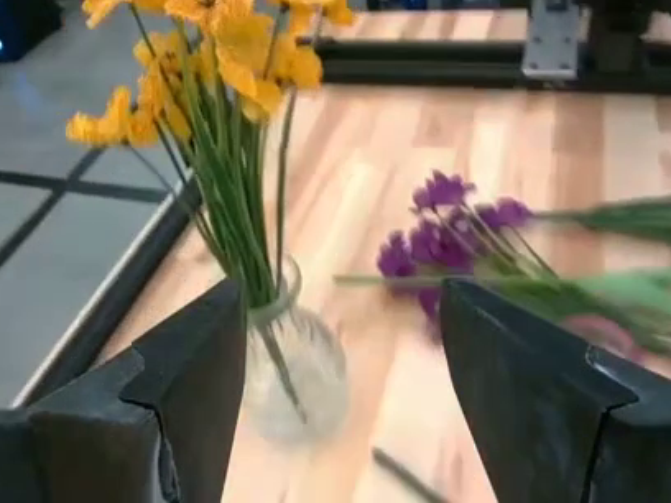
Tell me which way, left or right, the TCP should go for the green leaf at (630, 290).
Right
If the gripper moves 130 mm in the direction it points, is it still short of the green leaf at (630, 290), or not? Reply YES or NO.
YES
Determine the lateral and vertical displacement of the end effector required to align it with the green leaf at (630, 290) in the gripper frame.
Right 217 mm and down 117 mm
